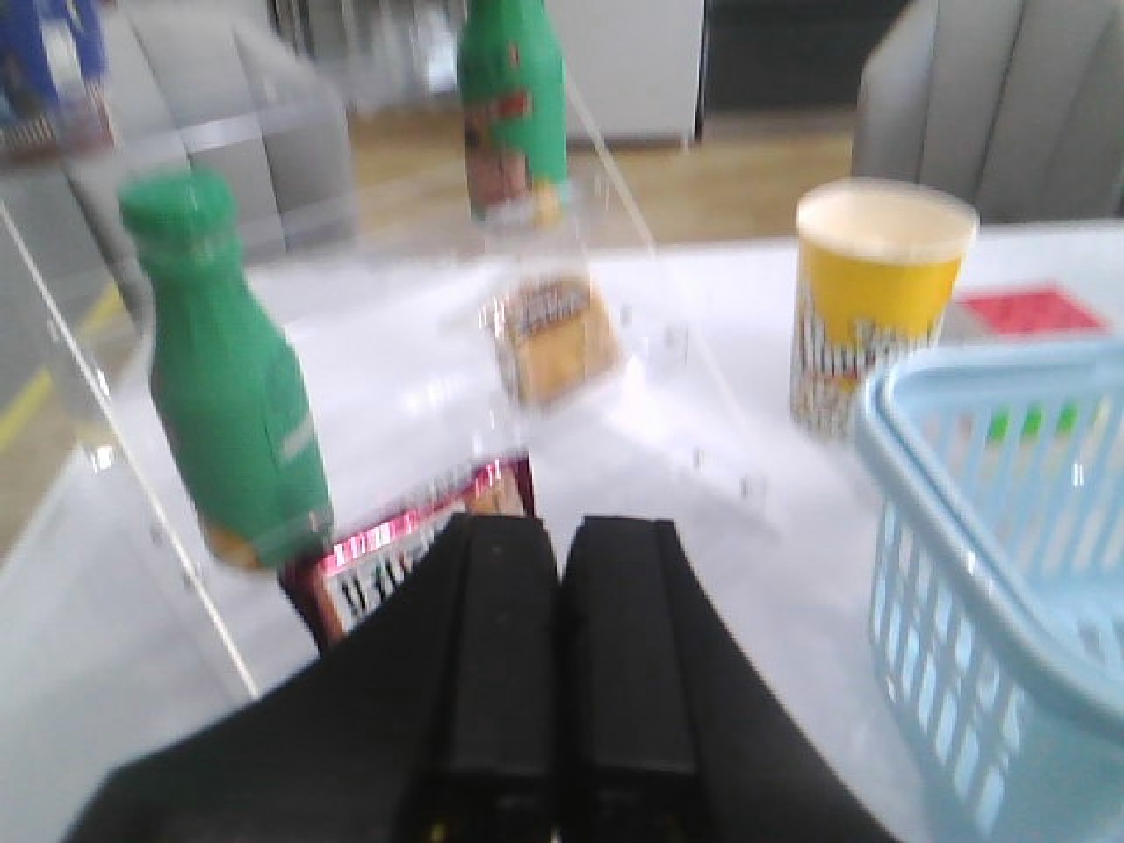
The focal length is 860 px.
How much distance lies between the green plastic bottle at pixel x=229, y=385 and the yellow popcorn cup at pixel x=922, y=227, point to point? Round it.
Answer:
A string stretched from the green plastic bottle at pixel x=229, y=385 to the yellow popcorn cup at pixel x=922, y=227 would measure 47 cm.
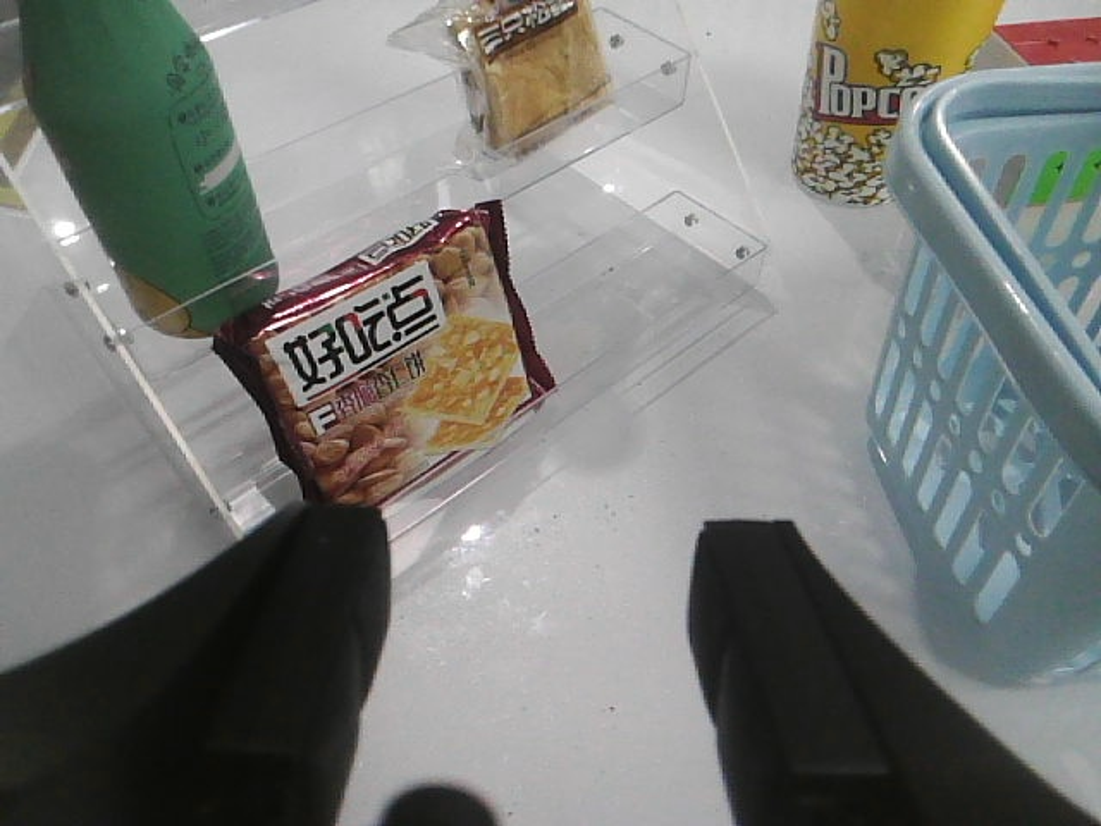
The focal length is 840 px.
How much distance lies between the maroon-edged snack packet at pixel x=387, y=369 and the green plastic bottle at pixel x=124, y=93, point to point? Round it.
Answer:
A string stretched from the maroon-edged snack packet at pixel x=387, y=369 to the green plastic bottle at pixel x=124, y=93 would measure 15 cm.
